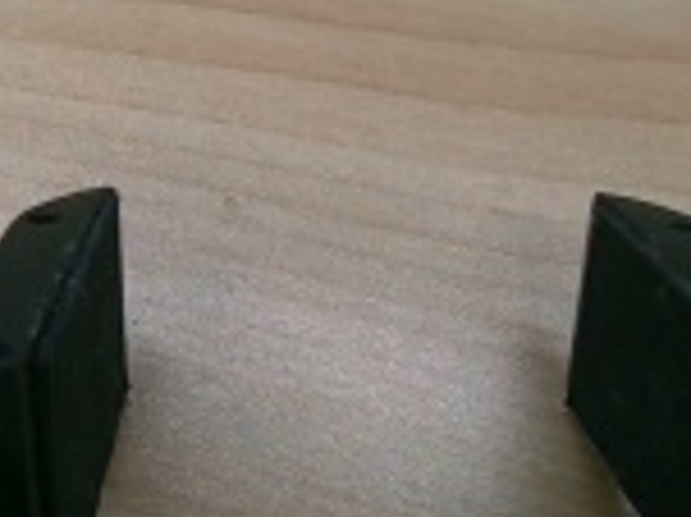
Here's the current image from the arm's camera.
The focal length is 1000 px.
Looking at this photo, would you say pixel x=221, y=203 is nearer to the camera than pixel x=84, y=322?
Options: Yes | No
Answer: No
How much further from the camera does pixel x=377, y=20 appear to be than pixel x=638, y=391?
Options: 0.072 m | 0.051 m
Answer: 0.051 m
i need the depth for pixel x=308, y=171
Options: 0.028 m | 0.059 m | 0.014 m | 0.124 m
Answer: 0.124 m
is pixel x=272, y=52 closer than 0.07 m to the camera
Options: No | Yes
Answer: No
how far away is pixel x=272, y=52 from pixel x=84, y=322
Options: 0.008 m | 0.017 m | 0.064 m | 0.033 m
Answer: 0.064 m
